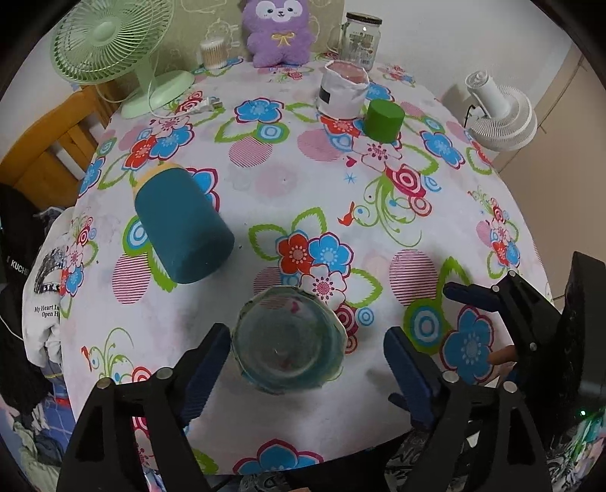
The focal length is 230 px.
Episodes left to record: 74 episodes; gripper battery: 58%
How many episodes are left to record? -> There are 74 episodes left to record.
Which one is farther, camera-wise: the teal cup at pixel column 181, row 226 or the white pouch at pixel column 342, row 90? -> The white pouch
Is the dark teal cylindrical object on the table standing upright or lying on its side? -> It is lying on its side.
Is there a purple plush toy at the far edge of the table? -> Yes, a purple plush toy sits at the far edge of the table.
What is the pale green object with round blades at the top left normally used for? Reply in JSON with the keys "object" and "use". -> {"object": "fan", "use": "blowing air to cool people or a room"}
What's the distance to point column 238, row 293 from the camera position? -> 19.7 cm
